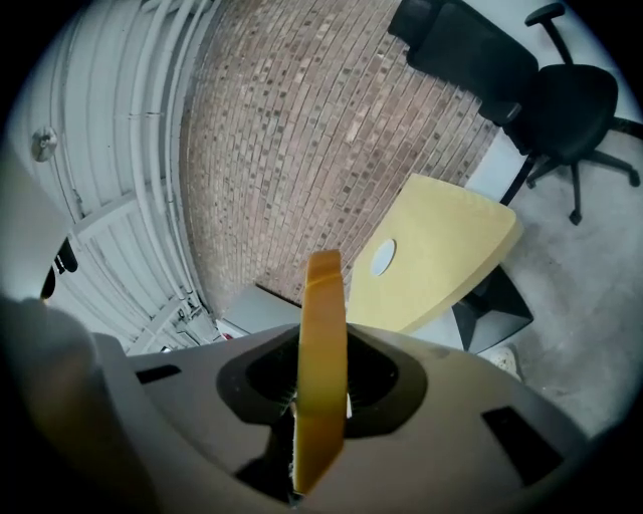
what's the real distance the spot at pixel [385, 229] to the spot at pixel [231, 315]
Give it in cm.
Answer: About 158.6 centimetres
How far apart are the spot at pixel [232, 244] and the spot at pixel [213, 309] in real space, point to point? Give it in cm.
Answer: About 270.2 centimetres
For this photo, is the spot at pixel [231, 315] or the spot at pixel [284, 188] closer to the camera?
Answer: The spot at pixel [284, 188]
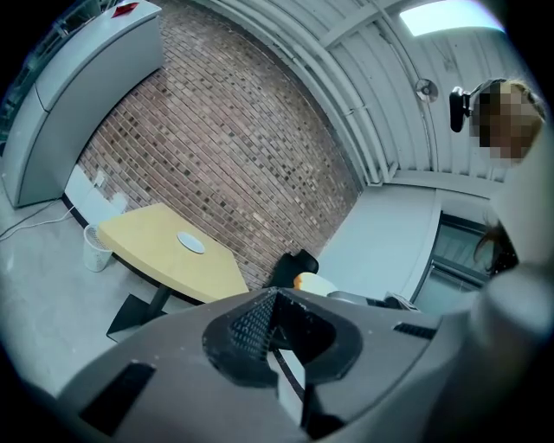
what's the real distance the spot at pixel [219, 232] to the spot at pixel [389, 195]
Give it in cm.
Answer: About 228.3 centimetres
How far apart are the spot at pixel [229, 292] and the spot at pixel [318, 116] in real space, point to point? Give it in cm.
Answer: About 191.9 centimetres
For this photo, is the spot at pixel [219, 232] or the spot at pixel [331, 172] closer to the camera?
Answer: The spot at pixel [219, 232]
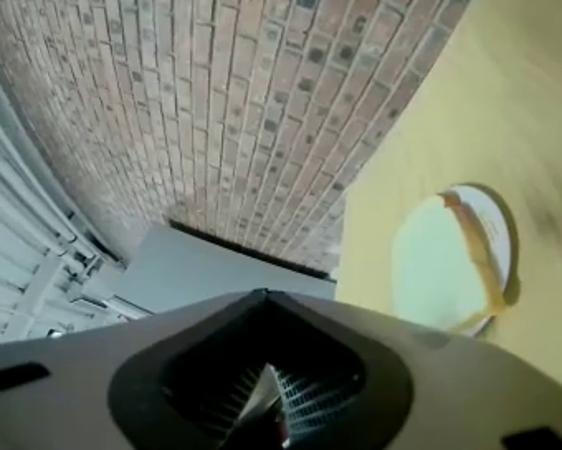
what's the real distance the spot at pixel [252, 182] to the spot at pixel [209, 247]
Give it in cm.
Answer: About 70.8 centimetres
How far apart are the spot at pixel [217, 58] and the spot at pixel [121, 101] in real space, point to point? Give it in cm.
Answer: About 49.6 centimetres
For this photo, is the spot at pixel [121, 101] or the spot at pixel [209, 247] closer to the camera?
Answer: The spot at pixel [121, 101]
